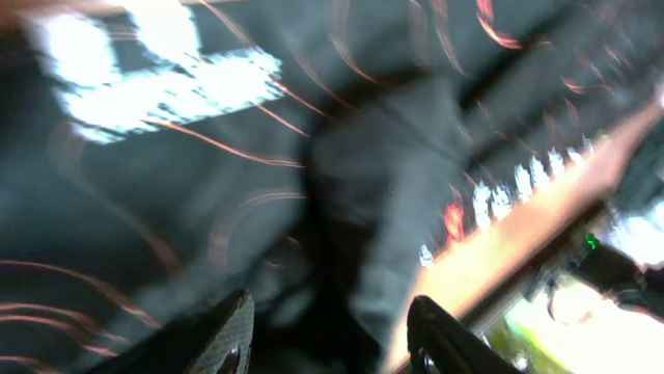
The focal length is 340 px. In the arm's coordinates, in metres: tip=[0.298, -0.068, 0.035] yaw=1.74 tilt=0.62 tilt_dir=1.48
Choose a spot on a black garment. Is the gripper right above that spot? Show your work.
Black garment: at (107, 203)
Going straight down, the gripper lands at: (258, 217)
Error right in the picture ≈ -0.042 m
Error up in the picture ≈ 0.025 m
Picture right, in the arm's axes = (cos(yaw), sin(yaw)) = (cos(1.74), sin(1.74)) = (-0.168, 0.986)
Picture up, in the arm's axes = (-sin(yaw), cos(yaw)) = (-0.986, -0.168)
Move = error right · picture right + error up · picture up = -0.042 · (-0.168, 0.986) + 0.025 · (-0.986, -0.168) = (-0.018, -0.046) m
New position = tip + move = (0.298, -0.068) + (-0.018, -0.046) = (0.280, -0.114) m
Length of the move = √((-0.018)² + (-0.046)²) = 0.049 m
Lined up (within 0.02 m)? 0.049 ≥ 0.02, so no
